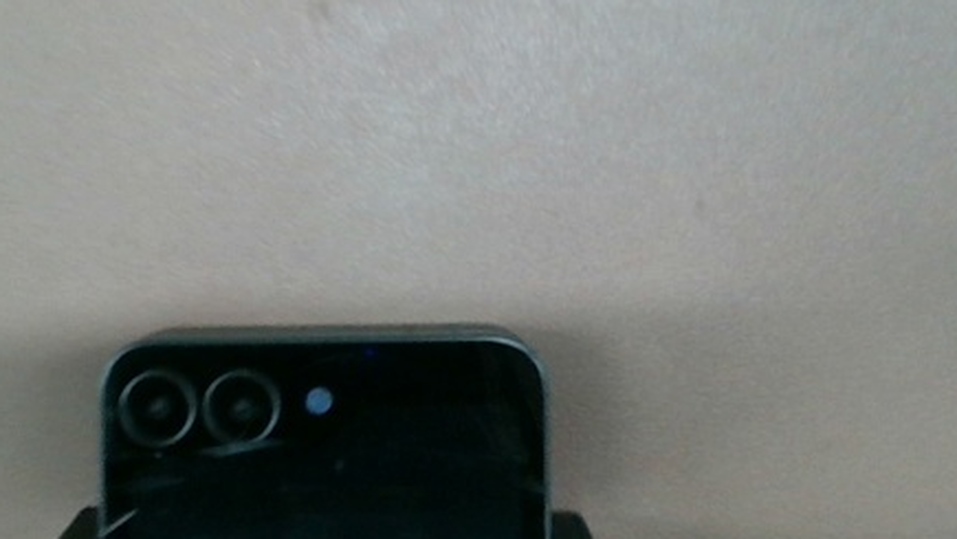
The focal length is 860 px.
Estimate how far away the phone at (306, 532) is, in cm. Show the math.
True size: about 6.6 cm
Edges: (126, 535), (549, 530)
Apparent size = sqrt((549 - 126)^2 + (535 - 530)^2) = 423 px
Depth = focal length * true size / apparent size = 860 * 6.6 / 423 = 13.4 cm
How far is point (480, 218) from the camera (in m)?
0.146
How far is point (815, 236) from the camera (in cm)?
14.5
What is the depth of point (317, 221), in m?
0.147
